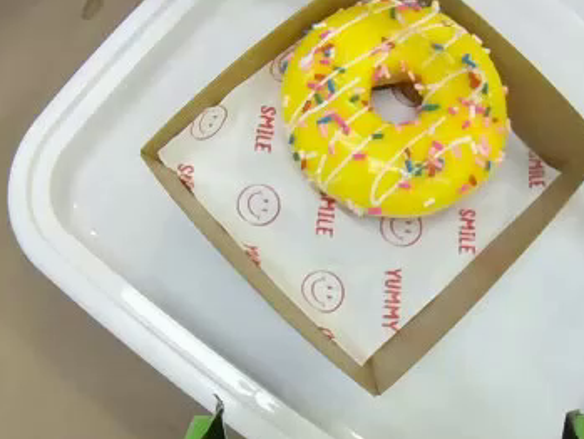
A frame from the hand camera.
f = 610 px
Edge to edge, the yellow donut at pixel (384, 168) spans 8.7 centimeters.
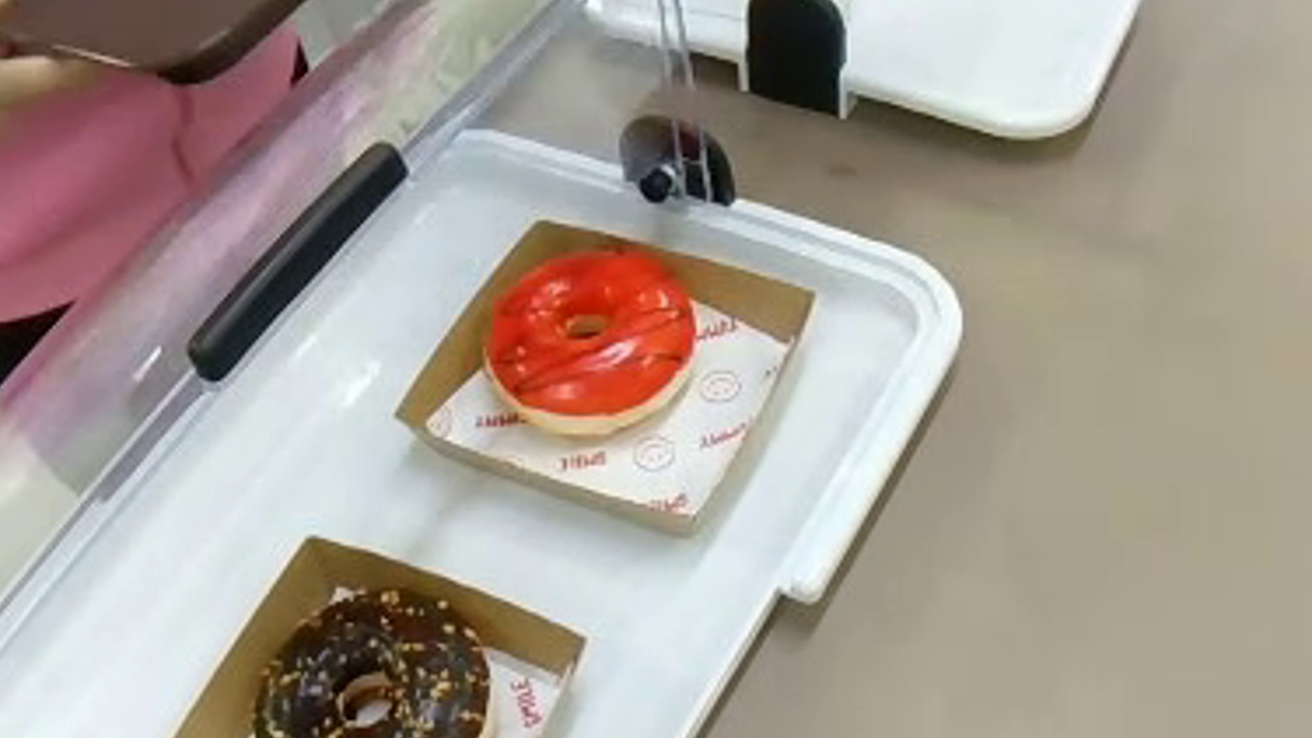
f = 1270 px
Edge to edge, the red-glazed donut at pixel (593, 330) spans 8.8 centimeters.
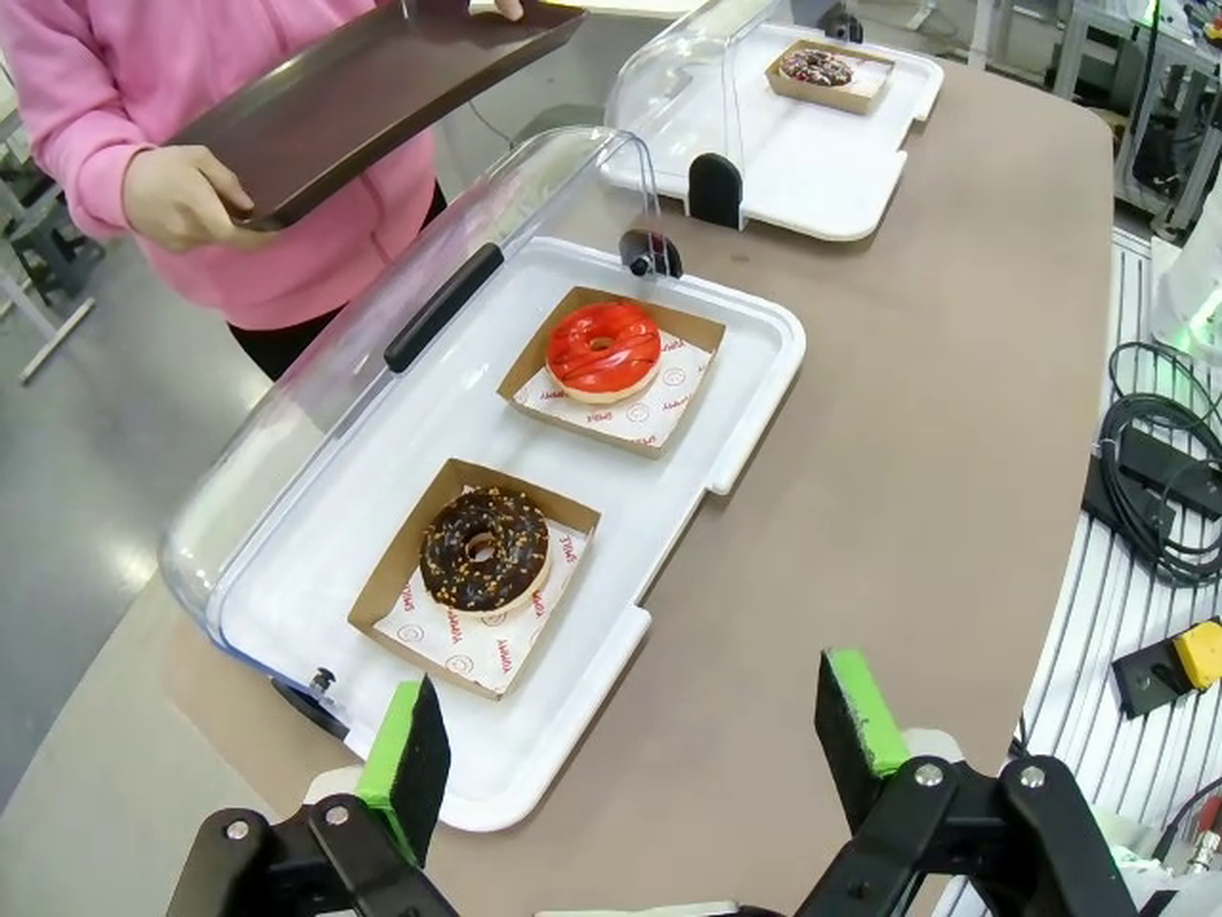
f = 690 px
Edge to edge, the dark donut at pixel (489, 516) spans 8.7 centimeters.
